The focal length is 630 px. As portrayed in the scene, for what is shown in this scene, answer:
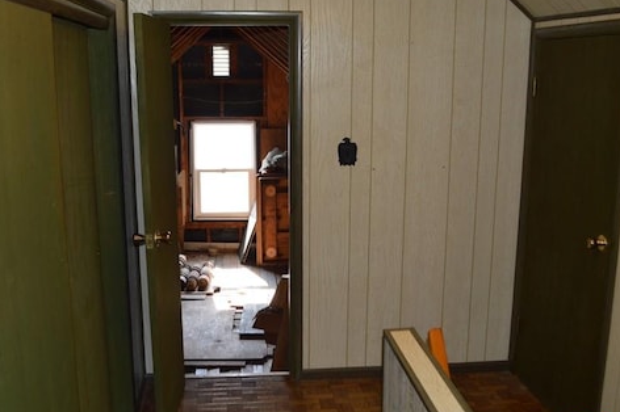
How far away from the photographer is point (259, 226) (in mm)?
7661

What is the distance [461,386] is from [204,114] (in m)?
5.27

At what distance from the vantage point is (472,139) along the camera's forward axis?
3.56 metres

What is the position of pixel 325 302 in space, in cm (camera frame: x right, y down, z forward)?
(9, 56, 364)

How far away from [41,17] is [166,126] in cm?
131

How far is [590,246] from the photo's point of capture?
2.98 meters

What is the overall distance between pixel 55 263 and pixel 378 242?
6.74 feet

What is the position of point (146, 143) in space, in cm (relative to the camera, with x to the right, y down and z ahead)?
(-73, -28, 275)

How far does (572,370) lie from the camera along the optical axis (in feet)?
10.6

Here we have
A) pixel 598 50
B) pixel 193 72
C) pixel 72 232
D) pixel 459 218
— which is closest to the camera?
pixel 72 232

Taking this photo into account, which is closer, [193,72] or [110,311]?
[110,311]

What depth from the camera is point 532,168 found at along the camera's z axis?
3.56 meters

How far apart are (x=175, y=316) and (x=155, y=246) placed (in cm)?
64

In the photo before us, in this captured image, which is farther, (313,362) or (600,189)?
(313,362)

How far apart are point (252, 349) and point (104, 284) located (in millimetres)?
2488

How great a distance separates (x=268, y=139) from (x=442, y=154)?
4653mm

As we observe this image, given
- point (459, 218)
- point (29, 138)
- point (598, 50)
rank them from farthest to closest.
1. point (459, 218)
2. point (598, 50)
3. point (29, 138)

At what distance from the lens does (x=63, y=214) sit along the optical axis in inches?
78.9

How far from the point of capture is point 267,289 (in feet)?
22.5

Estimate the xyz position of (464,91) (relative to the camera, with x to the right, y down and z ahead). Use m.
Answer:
(0.85, -0.64, 3.50)

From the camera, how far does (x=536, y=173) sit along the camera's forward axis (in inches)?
139

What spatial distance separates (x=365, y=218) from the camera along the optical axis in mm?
3561

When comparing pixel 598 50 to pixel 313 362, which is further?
pixel 313 362
